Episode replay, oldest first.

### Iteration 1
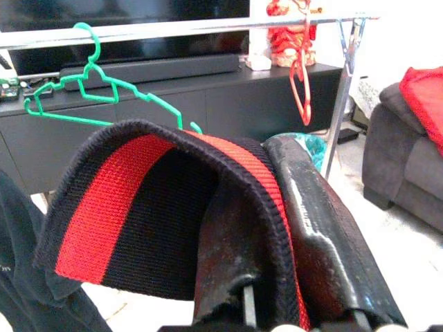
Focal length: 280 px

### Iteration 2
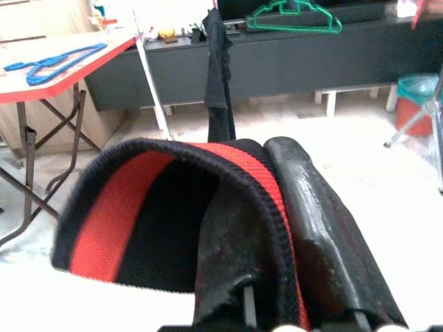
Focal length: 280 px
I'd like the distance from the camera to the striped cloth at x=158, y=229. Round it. 0.08 meters
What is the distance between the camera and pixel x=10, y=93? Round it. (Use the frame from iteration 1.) 1.01 meters
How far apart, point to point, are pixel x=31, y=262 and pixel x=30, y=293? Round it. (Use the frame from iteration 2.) 0.15 meters
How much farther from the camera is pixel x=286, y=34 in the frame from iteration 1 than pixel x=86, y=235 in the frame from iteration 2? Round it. 1.33 meters
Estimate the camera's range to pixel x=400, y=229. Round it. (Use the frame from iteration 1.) 1.17 meters
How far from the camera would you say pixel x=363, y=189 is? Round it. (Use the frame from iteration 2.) 1.21 meters
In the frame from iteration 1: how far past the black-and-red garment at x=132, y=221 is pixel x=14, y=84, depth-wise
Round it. 1.03 meters
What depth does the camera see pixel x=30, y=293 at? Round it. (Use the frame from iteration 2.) 0.96 meters
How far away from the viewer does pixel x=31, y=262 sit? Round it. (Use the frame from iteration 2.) 1.07 meters
